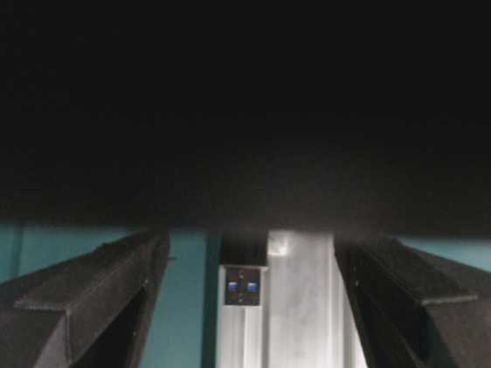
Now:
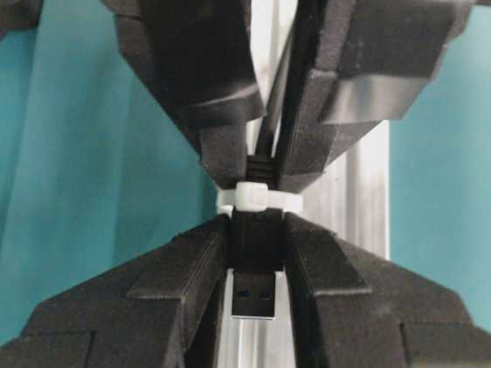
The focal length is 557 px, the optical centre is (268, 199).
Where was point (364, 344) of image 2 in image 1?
on the gripper
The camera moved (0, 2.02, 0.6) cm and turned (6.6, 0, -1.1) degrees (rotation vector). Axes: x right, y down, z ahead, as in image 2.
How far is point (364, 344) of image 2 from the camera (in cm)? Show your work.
Match in image 1: it moves with the camera, so can't triangulate
Estimated depth ≈ 7.5 cm
